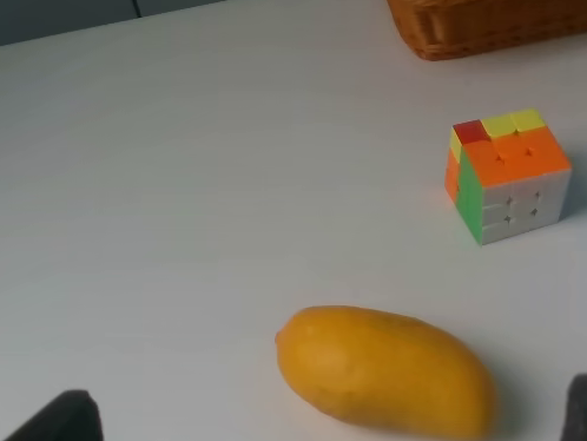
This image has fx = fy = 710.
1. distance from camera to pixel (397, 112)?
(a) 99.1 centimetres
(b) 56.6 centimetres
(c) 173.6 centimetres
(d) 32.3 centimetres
b
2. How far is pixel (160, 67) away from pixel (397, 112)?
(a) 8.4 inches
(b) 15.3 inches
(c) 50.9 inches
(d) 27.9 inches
a
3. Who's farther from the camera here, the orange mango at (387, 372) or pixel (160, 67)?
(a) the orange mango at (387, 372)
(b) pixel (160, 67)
b
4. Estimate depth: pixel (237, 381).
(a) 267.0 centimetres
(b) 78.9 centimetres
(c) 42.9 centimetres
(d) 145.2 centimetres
c
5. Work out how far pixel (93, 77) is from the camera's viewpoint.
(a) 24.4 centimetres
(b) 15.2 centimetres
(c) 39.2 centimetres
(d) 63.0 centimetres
d
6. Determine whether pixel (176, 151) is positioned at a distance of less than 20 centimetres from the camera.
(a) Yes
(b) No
b
